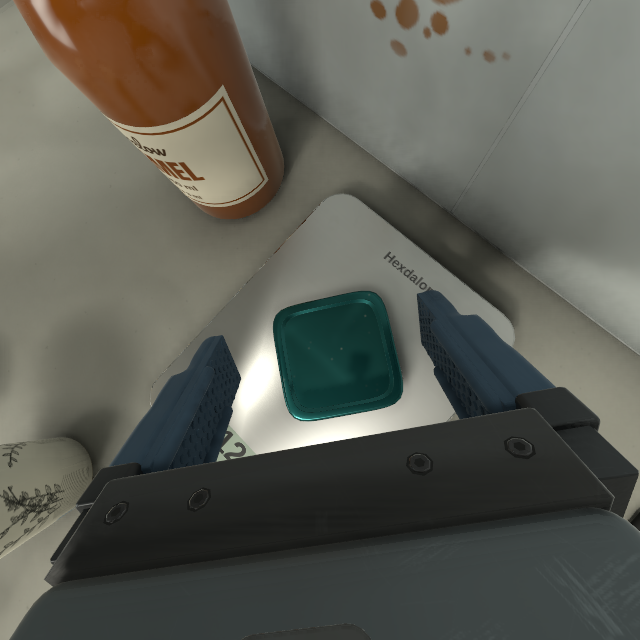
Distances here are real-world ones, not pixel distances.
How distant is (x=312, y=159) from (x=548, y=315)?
217mm

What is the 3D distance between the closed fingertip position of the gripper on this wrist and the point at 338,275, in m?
0.080

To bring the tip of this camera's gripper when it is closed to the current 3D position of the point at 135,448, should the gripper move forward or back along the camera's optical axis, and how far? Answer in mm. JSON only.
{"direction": "back", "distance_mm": 62}

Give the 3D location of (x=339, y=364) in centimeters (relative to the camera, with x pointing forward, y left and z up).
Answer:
(19.5, -1.2, -2.8)

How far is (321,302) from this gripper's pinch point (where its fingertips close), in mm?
52

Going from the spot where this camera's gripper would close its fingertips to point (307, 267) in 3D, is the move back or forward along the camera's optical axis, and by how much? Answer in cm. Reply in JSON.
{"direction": "forward", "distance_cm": 7.1}

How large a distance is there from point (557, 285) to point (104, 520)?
26.5cm

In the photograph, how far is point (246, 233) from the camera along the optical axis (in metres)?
0.254

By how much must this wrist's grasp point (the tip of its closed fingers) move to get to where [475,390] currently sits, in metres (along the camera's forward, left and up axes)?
(-0.068, -0.042, -0.010)

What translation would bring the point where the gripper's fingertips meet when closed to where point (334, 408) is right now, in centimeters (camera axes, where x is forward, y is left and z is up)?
(3.8, -0.8, -4.6)

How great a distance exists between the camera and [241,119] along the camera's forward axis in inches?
6.90

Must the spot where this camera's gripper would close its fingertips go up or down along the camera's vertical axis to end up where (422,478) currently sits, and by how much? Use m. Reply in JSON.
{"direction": "down", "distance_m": 0.019}

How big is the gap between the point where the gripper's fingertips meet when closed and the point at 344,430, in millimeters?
85

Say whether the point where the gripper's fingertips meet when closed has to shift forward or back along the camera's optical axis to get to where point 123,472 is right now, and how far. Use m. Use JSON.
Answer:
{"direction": "back", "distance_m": 0.071}

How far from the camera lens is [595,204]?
147mm

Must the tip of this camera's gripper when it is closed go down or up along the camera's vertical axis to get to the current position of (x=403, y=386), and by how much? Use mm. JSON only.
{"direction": "down", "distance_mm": 35}

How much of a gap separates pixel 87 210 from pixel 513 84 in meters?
0.326

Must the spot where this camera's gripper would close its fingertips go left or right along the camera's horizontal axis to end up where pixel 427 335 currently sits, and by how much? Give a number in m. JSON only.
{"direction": "right", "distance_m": 0.047}

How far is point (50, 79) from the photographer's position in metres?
0.301

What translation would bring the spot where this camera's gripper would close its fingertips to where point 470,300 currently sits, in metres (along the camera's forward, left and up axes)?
(0.054, -0.101, 0.022)
